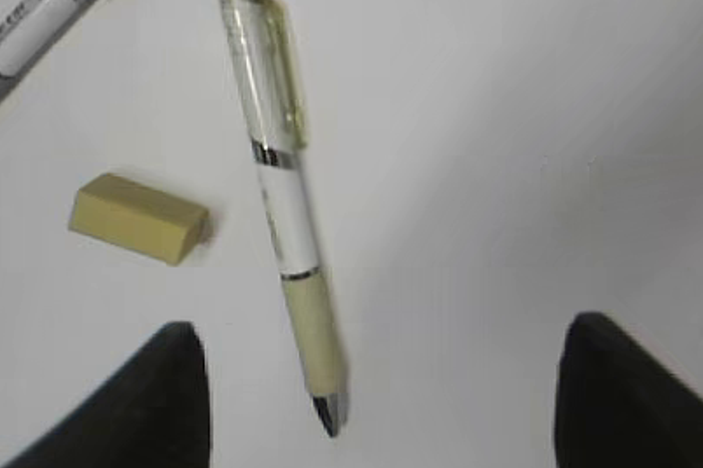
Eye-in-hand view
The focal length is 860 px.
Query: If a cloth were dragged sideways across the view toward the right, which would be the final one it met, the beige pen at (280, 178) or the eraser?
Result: The beige pen
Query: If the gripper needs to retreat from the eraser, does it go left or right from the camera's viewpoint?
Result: Right
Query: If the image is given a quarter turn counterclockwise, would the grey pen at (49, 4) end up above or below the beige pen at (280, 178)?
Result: Below
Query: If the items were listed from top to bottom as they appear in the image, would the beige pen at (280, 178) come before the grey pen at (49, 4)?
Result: No
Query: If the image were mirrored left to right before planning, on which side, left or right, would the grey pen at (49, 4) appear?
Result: Right
